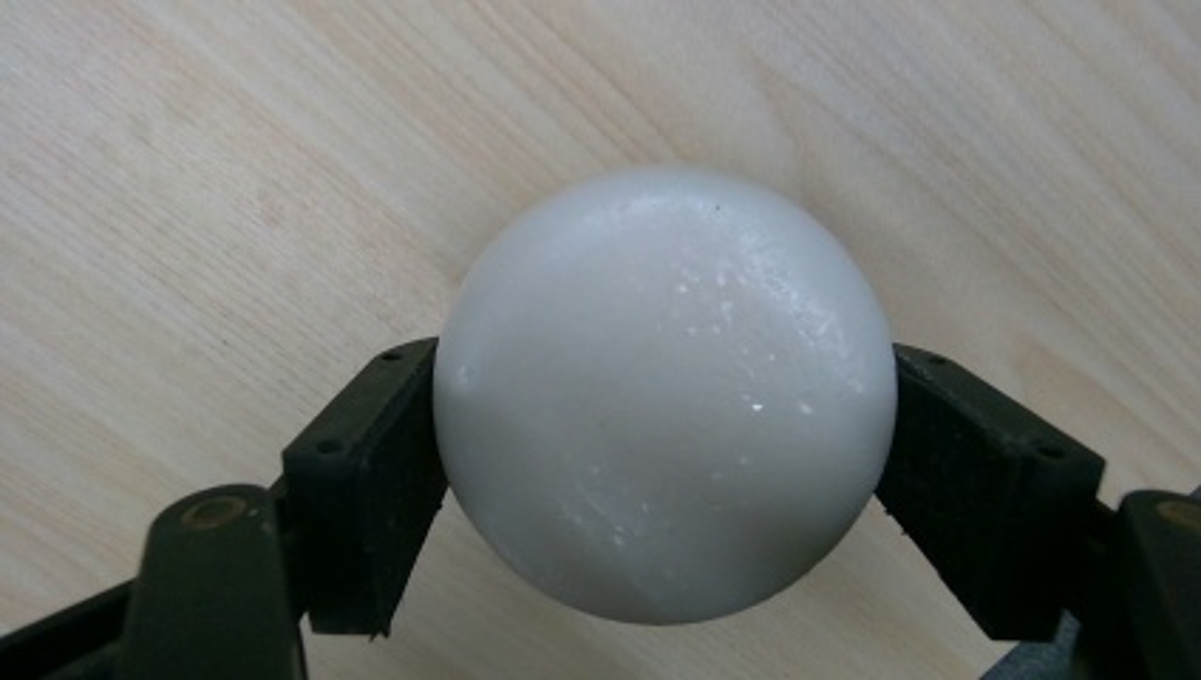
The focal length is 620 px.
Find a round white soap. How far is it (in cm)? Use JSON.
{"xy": [664, 375], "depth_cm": 7.2}
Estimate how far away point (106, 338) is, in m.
0.136
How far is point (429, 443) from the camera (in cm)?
8.4
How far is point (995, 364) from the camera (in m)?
0.139
